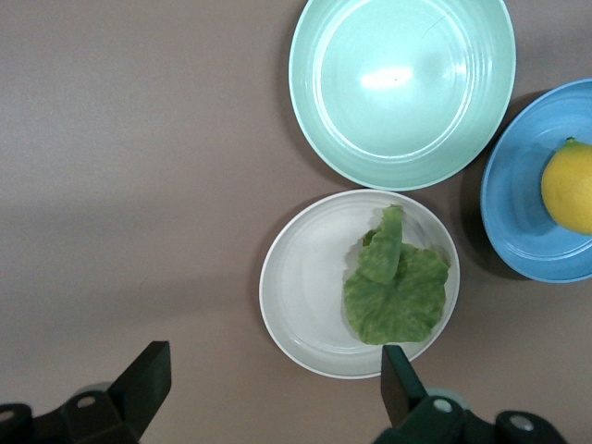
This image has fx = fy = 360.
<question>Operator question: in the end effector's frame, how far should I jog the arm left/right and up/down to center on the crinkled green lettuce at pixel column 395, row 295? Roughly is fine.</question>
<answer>right 0.11 m, down 0.03 m</answer>
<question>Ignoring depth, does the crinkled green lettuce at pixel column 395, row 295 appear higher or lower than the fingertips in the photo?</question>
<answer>higher</answer>
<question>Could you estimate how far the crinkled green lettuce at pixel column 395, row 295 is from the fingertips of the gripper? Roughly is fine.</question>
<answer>approx 0.23 m</answer>
